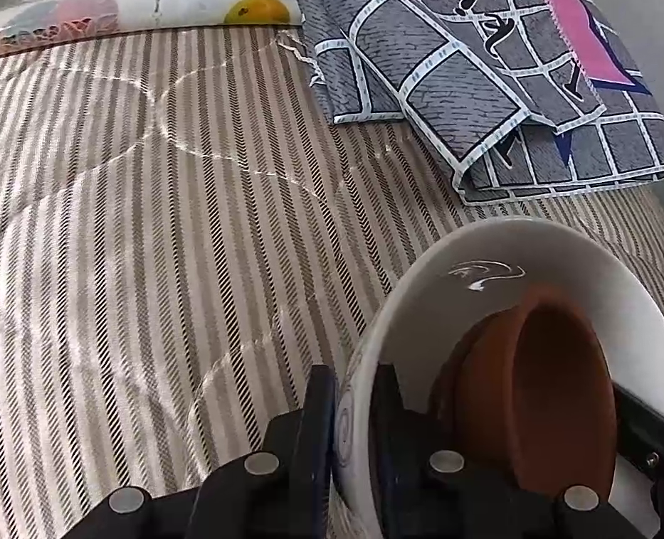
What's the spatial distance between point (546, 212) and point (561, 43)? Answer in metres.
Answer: 0.126 metres
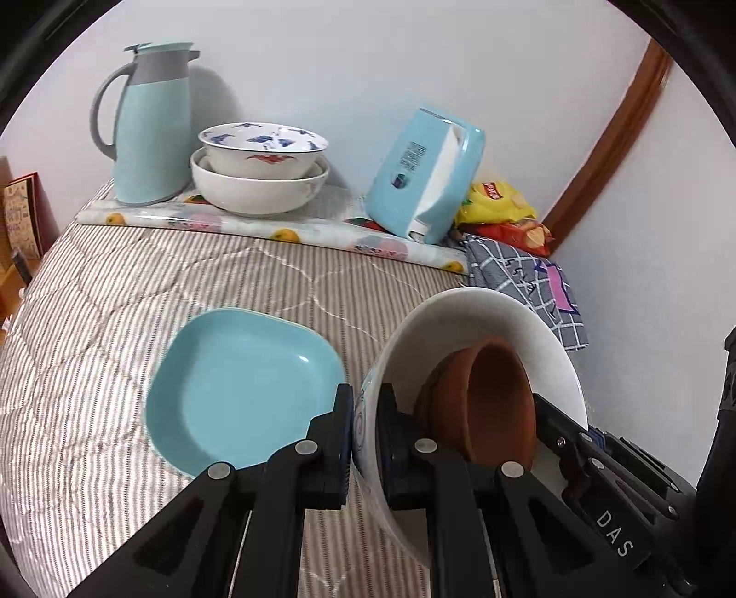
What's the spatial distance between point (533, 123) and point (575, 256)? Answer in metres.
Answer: 0.345 metres
